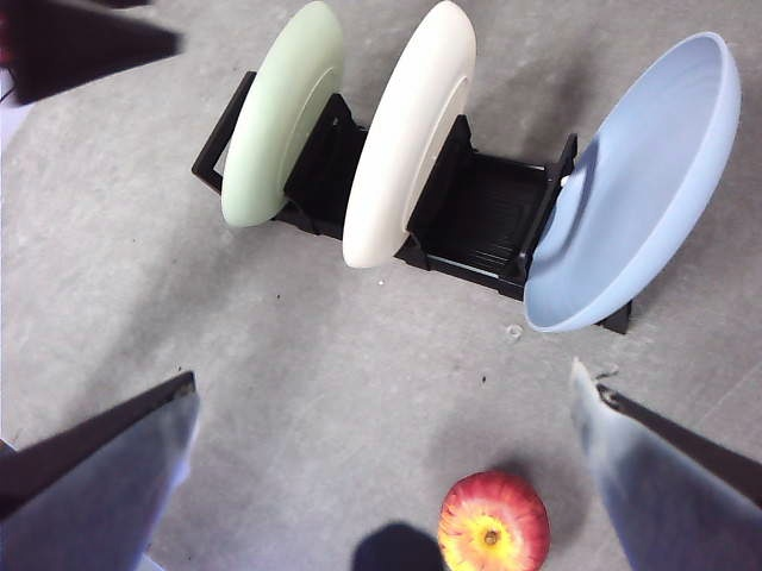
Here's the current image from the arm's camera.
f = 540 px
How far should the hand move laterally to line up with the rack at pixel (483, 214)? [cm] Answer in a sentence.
The sideways correction needed to align the end effector with the rack at pixel (483, 214) is 8.2 cm to the right.

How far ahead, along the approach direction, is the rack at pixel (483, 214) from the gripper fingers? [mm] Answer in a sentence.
In the pointing direction, the distance still to close between the jaws and the rack at pixel (483, 214) is 338 mm.

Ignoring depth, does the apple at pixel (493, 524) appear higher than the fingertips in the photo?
No.

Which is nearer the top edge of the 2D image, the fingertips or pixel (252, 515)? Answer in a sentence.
The fingertips are closer to the top edge than pixel (252, 515).

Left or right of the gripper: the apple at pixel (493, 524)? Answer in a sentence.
The apple at pixel (493, 524) is positioned to the gripper's right.

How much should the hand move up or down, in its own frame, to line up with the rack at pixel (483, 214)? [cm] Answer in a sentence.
The up/down move of the end effector in its own frame that lines it up with the rack at pixel (483, 214) is 4.0 cm down.

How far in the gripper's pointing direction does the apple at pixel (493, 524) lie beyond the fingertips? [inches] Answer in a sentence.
The forward distance from the fingertips along the tool axis to the apple at pixel (493, 524) is 5.4 in.

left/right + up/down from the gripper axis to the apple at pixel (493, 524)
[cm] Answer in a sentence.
To line the gripper up with the apple at pixel (493, 524) in its own frame, it should move 6.3 cm to the right and 18.3 cm down.

